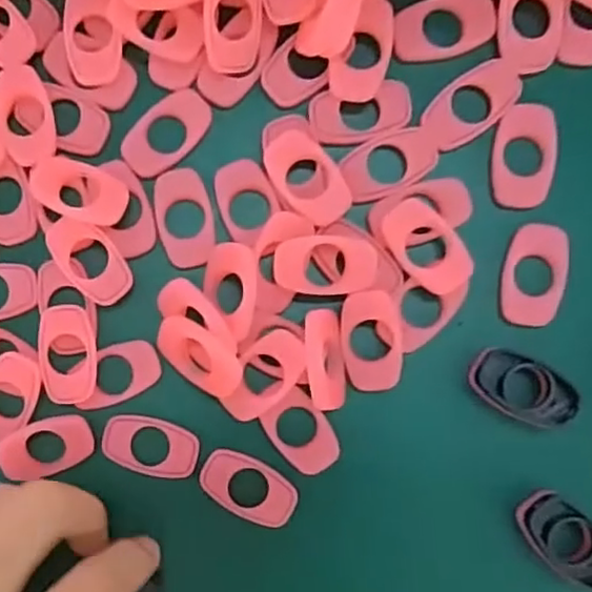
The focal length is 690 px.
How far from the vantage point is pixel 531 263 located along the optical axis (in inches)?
9.52

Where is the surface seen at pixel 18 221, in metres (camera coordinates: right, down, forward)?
(-0.094, -0.025, 0.225)

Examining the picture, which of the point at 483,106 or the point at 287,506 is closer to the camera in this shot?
the point at 287,506

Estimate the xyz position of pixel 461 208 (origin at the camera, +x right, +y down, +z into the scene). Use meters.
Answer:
(0.051, -0.027, 0.241)

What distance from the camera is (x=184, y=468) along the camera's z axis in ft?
0.73

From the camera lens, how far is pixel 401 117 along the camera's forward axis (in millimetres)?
242

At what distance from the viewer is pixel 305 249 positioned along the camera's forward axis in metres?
0.23

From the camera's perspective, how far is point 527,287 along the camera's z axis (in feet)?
0.79

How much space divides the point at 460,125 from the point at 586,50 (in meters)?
0.04

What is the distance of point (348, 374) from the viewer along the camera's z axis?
232 millimetres

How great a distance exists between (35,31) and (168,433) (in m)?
0.14

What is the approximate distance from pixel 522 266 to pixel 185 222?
0.360ft

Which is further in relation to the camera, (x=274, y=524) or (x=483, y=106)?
(x=483, y=106)

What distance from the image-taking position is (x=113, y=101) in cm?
23.3

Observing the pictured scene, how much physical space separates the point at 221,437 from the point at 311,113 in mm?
111

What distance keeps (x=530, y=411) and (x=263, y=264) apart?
0.10m

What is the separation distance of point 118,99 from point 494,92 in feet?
0.40

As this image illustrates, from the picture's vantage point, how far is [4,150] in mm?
223

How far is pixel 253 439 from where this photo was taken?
23.0 centimetres

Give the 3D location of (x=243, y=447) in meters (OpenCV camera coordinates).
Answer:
(-0.018, 0.051, 0.229)
